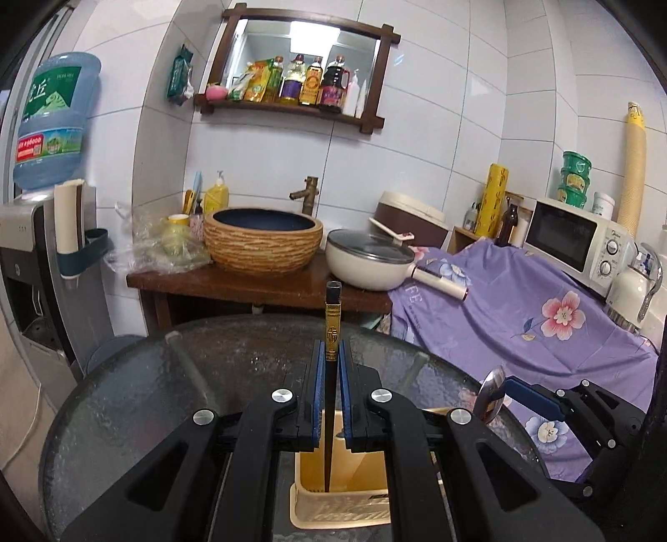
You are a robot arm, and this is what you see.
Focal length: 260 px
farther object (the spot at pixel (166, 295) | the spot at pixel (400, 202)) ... spot at pixel (400, 202)
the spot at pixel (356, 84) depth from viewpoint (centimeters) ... 77.6
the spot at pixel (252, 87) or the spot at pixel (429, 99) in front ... spot at pixel (252, 87)
